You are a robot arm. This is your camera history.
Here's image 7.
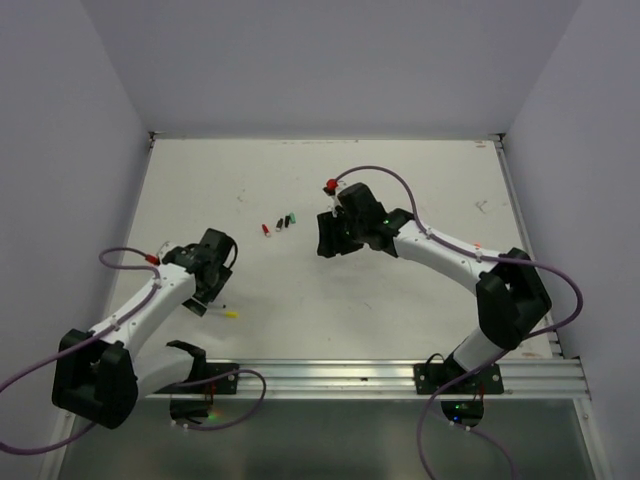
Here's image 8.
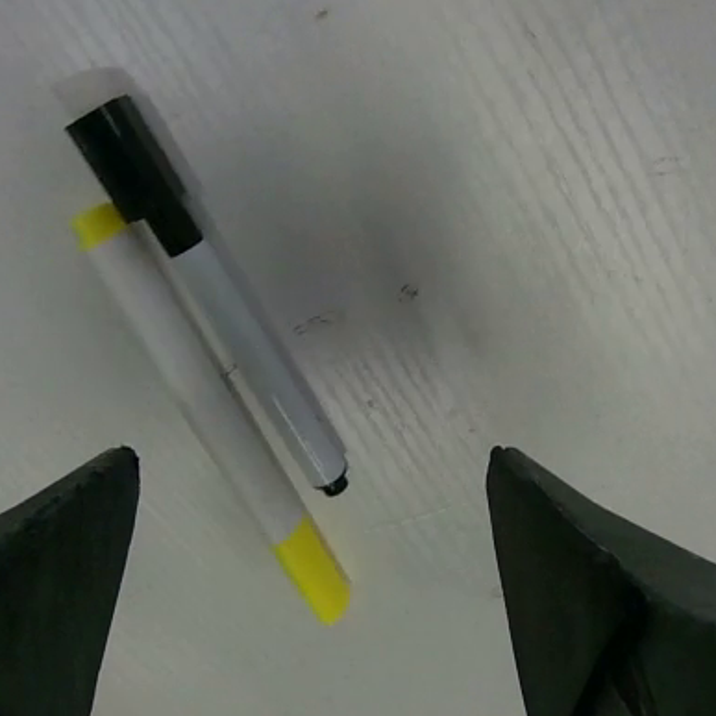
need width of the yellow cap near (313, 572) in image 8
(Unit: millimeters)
Roughly 13 mm.
